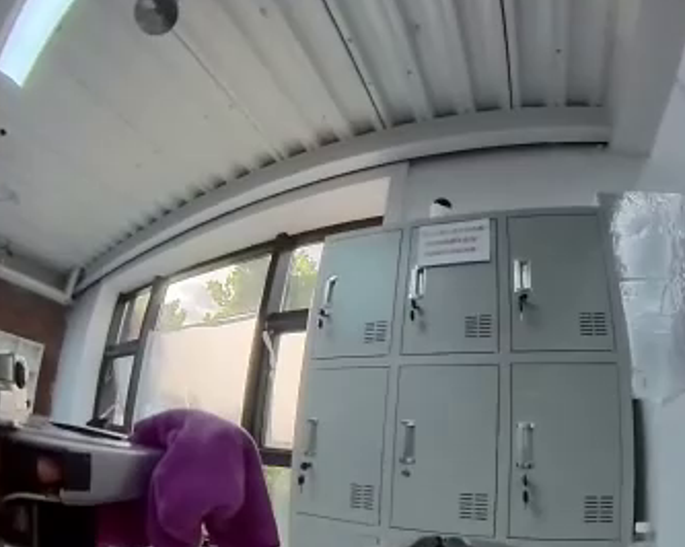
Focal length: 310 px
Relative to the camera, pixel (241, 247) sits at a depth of 2.56 meters.
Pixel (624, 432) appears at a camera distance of 0.41 meters.
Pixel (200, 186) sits 2.49 meters from the camera.
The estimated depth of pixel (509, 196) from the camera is 1.38 meters.
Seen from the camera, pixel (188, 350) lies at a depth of 2.41 meters.
